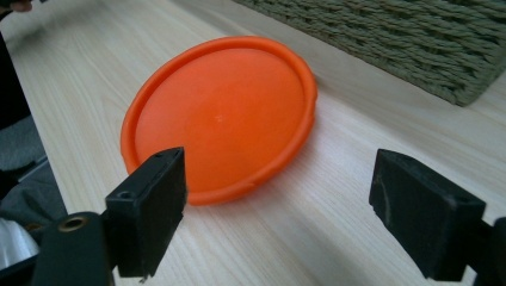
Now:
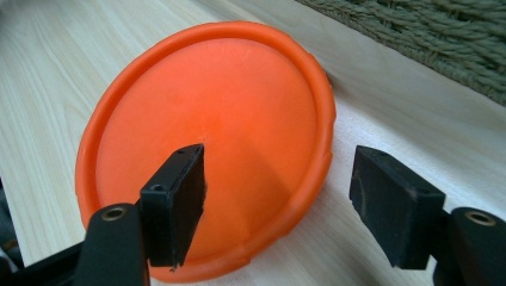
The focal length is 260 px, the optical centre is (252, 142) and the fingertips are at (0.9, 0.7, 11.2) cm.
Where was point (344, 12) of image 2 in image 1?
[324, 33]
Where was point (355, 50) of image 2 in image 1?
[332, 59]
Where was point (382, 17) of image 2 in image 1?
[350, 35]
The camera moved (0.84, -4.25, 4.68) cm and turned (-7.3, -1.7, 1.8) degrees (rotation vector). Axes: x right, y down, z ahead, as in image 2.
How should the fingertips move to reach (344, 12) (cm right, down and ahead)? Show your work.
Match in image 1: (324, 33)
Lens distortion: small
Without the rotation = (324, 33) rotated by (7.3, 1.7, -1.8) degrees = (333, -12)
Parallax in y = -12 - 12 = -24 px
Pixels from centre = -12 - 142 = -154 px
Depth = (focal length * move down - pixels from centre * move ahead) / parallax = (260 * (-4.25) - (-154) * 4.68) / (-24) = (-1105 - (-720.72)) / (-24) = -384.28 / (-24) = 16.0 cm
Right of the camera = (x - centre x) * depth / focal length = (344 - 252) * 16.0 / 260 = 5.7 cm
Down from the camera = (y - centre y) * depth / focal length = (12 - 142) * 16.0 / 260 = -8.0 cm
Offset = (right, down, depth) - fingertips = (5.7, -8.0, 16.0) - (0.9, 0.7, 11.2) = (4.8, -8.7, 4.8) cm
Between the fingers? no
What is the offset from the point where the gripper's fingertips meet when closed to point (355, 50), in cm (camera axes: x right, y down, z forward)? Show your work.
Match in image 1: (332, 59)
Lens distortion: small
Without the rotation = (332, 59) rotated by (7.3, 1.7, -1.8) degrees = (342, 17)
Parallax in y = 17 - 50 = -33 px
Pixels from centre = 17 - 142 = -125 px
Depth = (focal length * move down - pixels from centre * move ahead) / parallax = (260 * (-4.25) - (-125) * 4.68) / (-33) = (-1105 - (-585)) / (-33) = -520 / (-33) = 15.8 cm
Right of the camera = (x - centre x) * depth / focal length = (355 - 252) * 15.8 / 260 = 6.3 cm
Down from the camera = (y - centre y) * depth / focal length = (50 - 142) * 15.8 / 260 = -5.6 cm
Offset = (right, down, depth) - fingertips = (6.3, -5.6, 15.8) - (0.9, 0.7, 11.2) = (5.4, -6.3, 4.6) cm
Between the fingers? no
